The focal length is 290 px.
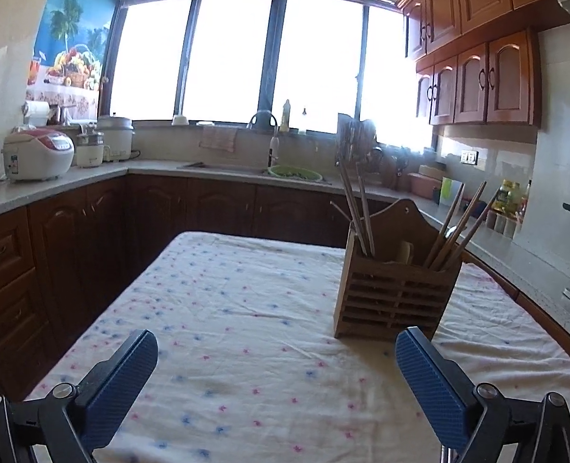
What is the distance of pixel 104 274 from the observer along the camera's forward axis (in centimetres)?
123.4

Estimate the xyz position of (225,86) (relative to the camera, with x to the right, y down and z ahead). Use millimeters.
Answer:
(-426, -1073, 1921)

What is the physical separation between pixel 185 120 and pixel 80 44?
3.459ft

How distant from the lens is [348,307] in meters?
0.347

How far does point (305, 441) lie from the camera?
0.657ft

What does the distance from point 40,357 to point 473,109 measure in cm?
212.9

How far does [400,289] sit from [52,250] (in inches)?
44.47

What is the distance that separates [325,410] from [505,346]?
329 mm

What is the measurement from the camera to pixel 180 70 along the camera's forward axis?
6.099ft

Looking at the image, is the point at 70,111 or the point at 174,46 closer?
the point at 70,111

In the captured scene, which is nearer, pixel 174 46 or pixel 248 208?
pixel 248 208

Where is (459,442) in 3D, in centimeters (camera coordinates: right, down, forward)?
(4.8, 5.6, 5.2)

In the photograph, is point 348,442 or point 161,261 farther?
point 161,261

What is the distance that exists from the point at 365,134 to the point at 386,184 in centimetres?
34.0

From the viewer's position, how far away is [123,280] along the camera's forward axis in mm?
1454

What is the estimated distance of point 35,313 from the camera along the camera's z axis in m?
0.726

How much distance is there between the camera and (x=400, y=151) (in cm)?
169.1

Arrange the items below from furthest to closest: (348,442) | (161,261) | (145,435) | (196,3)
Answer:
1. (196,3)
2. (161,261)
3. (348,442)
4. (145,435)

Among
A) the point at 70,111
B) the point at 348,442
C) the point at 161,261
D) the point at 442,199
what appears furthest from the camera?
the point at 70,111

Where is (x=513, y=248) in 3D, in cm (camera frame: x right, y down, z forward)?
(78.8, 4.5, 77.7)

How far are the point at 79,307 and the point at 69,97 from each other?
145.3 centimetres

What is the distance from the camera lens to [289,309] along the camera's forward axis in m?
0.410

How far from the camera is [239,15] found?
1753 millimetres
